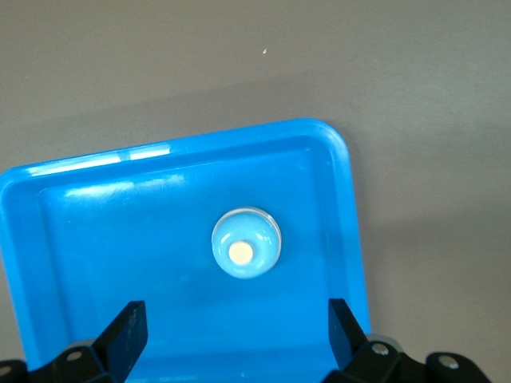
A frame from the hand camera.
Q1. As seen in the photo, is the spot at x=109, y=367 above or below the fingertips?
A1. below

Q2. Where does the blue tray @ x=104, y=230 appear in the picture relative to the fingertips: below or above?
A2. above

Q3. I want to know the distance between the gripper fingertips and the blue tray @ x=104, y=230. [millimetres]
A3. 208

